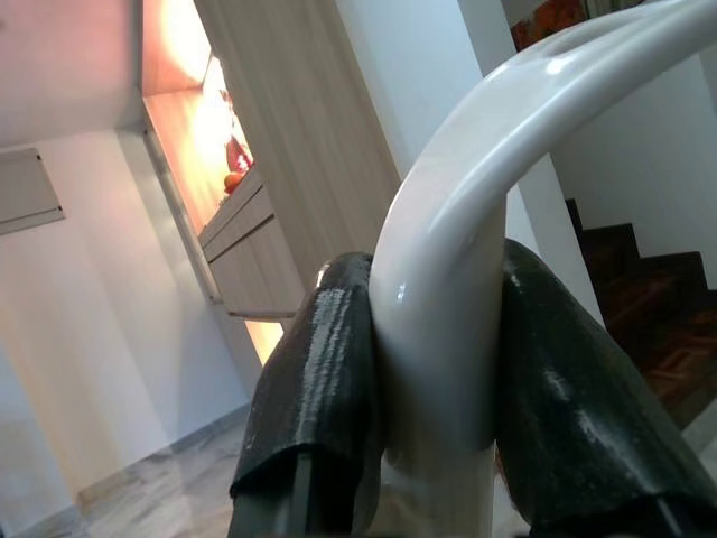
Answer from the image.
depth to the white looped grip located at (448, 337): 6.4 cm
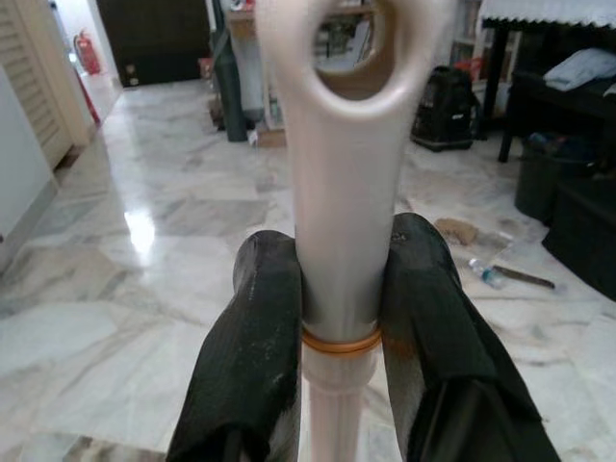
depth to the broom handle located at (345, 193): 7.0 cm
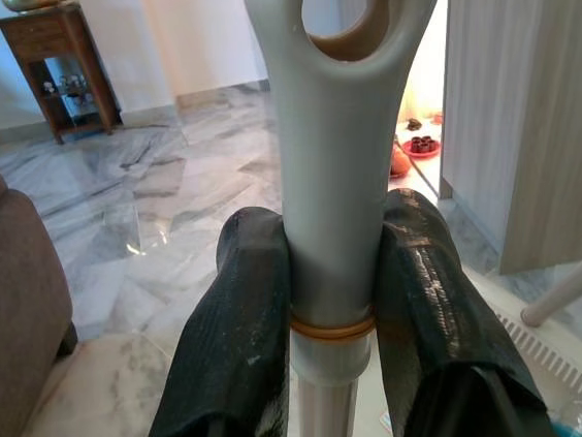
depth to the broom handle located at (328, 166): 7.1 cm
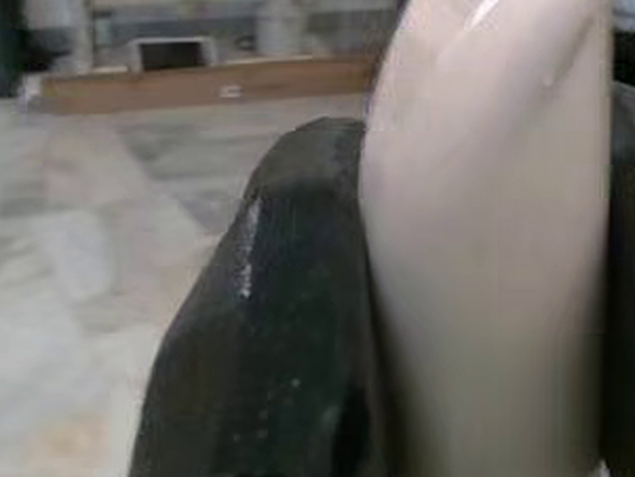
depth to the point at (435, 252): 6.6 cm
